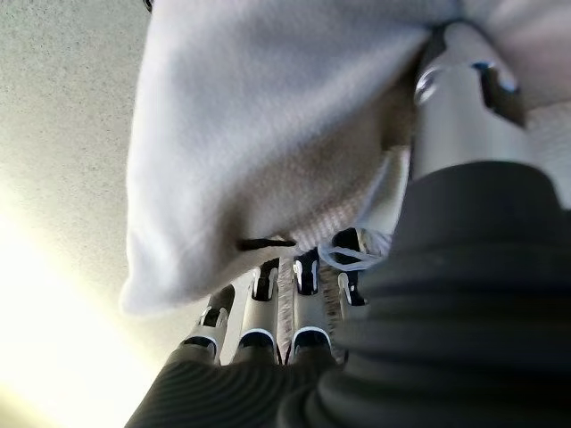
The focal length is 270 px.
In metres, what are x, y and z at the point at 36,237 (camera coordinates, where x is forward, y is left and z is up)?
(0.464, 0.423, -0.033)

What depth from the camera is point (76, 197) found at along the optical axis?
42.7 cm

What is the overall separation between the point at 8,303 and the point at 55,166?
0.357 m

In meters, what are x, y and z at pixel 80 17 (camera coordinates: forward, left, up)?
(0.306, 0.230, 0.228)

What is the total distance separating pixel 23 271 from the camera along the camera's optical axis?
50.1 centimetres

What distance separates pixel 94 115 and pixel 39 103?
0.231ft

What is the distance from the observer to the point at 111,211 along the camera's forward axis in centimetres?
44.1

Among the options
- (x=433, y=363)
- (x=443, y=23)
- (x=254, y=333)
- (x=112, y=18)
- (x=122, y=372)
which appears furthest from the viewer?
(x=122, y=372)

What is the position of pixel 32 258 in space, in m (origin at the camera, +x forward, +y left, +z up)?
(0.486, 0.450, -0.072)

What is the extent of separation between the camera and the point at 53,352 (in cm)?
62.0

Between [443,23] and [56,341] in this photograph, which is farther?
[56,341]

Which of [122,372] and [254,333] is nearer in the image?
[254,333]

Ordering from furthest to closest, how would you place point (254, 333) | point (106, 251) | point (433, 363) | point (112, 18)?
point (106, 251)
point (112, 18)
point (254, 333)
point (433, 363)

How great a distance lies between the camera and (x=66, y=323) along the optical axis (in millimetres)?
574

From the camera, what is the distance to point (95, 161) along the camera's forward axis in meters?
0.398

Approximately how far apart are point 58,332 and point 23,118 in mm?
463

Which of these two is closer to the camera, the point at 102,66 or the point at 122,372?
the point at 102,66

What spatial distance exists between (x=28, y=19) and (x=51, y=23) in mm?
27

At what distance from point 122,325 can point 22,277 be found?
0.659 ft

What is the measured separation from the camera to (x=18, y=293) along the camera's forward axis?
52.7 cm

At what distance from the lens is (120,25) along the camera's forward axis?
1.014 ft

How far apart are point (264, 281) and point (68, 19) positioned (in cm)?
39.4

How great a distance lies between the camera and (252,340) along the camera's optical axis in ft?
0.332
